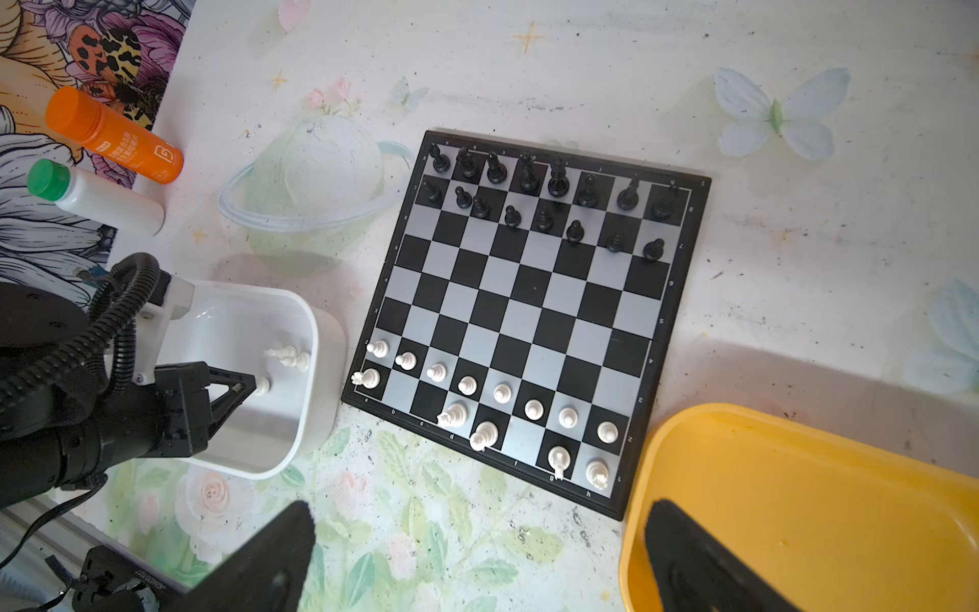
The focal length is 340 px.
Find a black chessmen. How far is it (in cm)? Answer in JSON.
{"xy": [494, 169], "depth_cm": 33.5}
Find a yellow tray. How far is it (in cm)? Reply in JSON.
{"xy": [851, 524], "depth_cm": 25.6}
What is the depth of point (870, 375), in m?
0.269
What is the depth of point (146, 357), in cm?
27.0
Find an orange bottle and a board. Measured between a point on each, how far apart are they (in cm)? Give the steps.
Orange bottle: at (79, 118), depth ~ 37.9 cm
Board: at (548, 315), depth ~ 31.6 cm
Offset in the image plane ~ 54.4 cm
Depth offset = 37.9 - 31.6 = 6.3 cm
Straight-line distance = sqrt(offset in the image plane**2 + depth offset**2) = sqrt(54.4**2 + 6.3**2) = 54.8 cm
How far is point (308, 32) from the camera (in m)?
0.457
